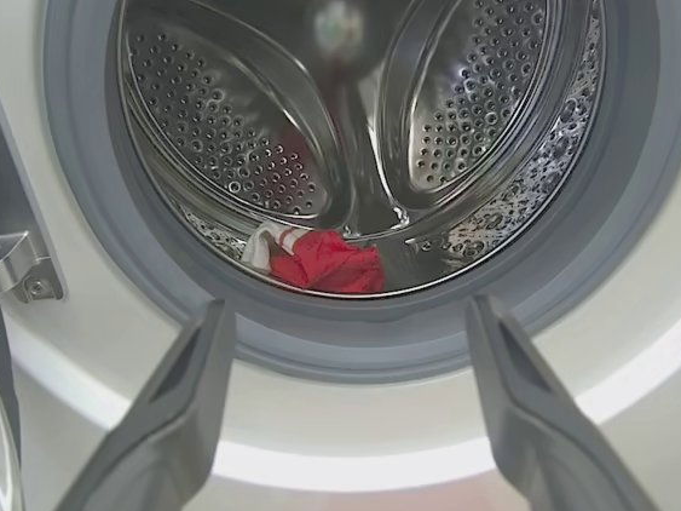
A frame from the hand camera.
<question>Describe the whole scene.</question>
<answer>The camera looks through the open round door of a front-loading washing machine into its shiny, perforated metal drum. A crumpled red and white piece of fabric lies at the bottom, near the front rim. Two grey gripper fingers reach in from the lower left and lower right.</answer>
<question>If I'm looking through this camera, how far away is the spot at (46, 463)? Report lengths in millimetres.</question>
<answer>346 mm</answer>
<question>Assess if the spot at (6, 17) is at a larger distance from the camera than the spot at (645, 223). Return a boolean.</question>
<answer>false</answer>
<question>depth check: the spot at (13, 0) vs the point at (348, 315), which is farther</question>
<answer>the point at (348, 315)</answer>
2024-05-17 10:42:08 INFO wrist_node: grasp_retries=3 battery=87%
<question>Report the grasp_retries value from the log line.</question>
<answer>The grasp_retries value is 3.</answer>
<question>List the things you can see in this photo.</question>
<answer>A washing machine's metal drum with its grey rubber seal and pale front, a red and white piece of cloth, a metal part at the left edge, and two grey gripper fingers.</answer>
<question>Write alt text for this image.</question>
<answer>A robot gripper in front of an open washing machine with a red and white cloth inside the drum.</answer>
